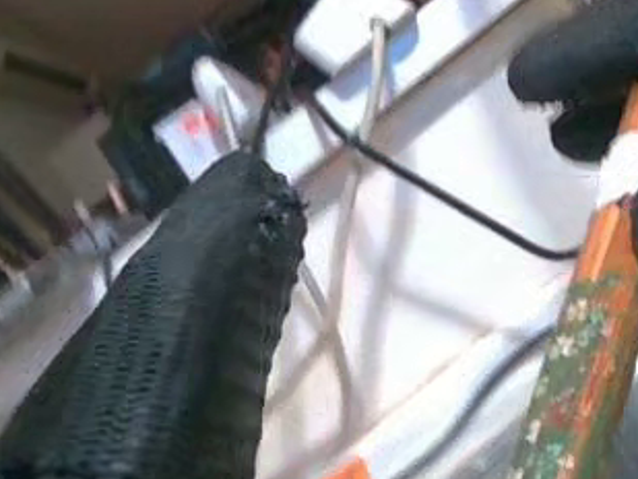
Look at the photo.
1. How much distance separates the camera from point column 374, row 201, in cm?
Close to 58.8 cm.
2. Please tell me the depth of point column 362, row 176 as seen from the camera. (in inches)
About 23.1 in from the camera.
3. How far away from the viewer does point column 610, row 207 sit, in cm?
Looks like 12.6 cm.
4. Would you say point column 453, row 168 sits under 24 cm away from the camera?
No
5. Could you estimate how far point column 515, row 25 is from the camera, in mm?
The depth is 572 mm.
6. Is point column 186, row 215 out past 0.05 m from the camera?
Yes
